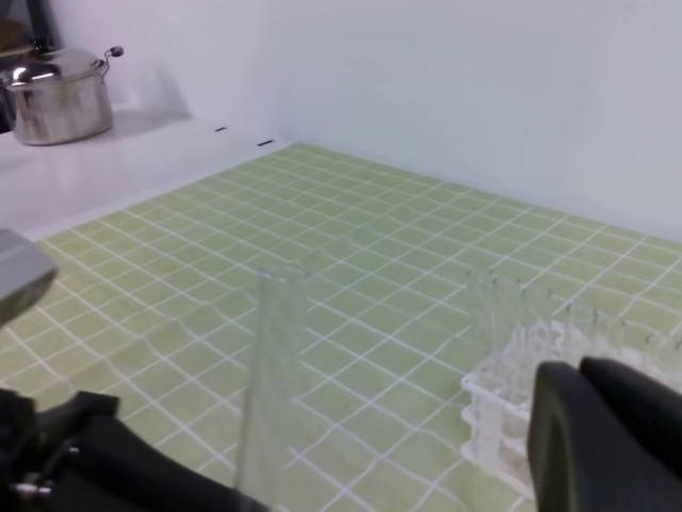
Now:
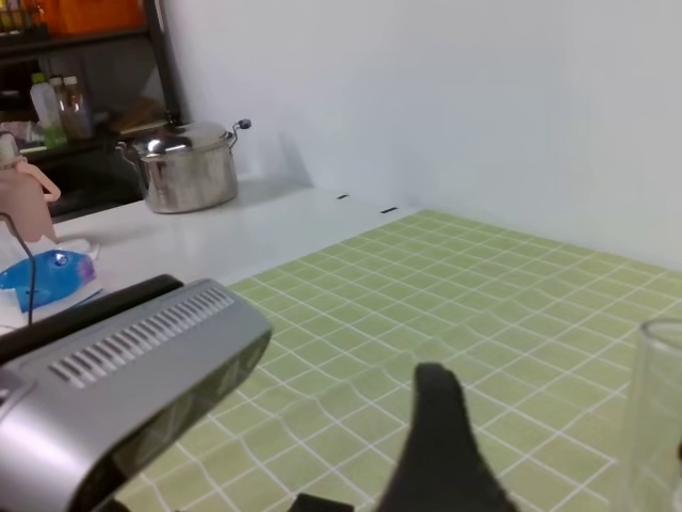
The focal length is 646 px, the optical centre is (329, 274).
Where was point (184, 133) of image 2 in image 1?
[52, 61]
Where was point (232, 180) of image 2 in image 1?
[106, 111]
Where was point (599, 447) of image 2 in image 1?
[419, 347]
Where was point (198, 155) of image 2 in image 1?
[68, 84]
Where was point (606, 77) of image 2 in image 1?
[450, 18]
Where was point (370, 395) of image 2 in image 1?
[230, 314]
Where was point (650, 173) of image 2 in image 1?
[487, 109]
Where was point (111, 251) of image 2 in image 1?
out of view
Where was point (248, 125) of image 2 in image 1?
[121, 52]
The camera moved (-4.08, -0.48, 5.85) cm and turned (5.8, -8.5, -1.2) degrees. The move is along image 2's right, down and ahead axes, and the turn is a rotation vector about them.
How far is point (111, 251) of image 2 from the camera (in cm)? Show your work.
Match in image 1: out of view, so can't triangulate
Estimated depth ≈ 107.0 cm
